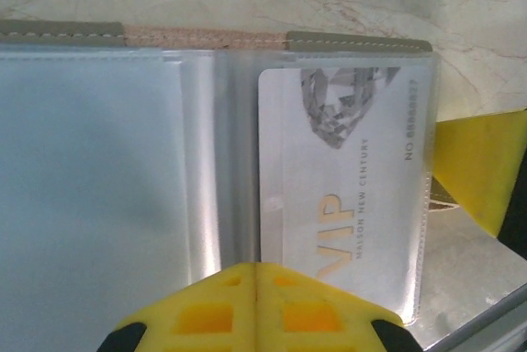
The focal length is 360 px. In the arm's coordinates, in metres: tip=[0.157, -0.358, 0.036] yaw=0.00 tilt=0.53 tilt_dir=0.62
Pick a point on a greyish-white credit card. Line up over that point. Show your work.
Greyish-white credit card: at (345, 122)
Going straight down, the gripper lands at: (240, 265)
Error right in the picture ~ 0.031 m
Error up in the picture ~ 0.039 m
Picture right, in the arm's axes = (cos(yaw), sin(yaw)) = (cos(0.00), sin(0.00)) = (1.000, 0.000)
Picture up, in the arm's axes = (-sin(yaw), cos(yaw)) = (0.000, 1.000)
Move = error right * picture right + error up * picture up = 0.031 * (1.000, 0.000) + 0.039 * (0.000, 1.000) = (0.031, 0.039) m
Target = tip + move = (0.157, -0.358) + (0.031, 0.039) = (0.188, -0.319) m
Length of the move = sqrt(0.031**2 + 0.039**2) = 0.050 m
Lined up before moving (within 0.02 m)? 0.050 >= 0.02, so no
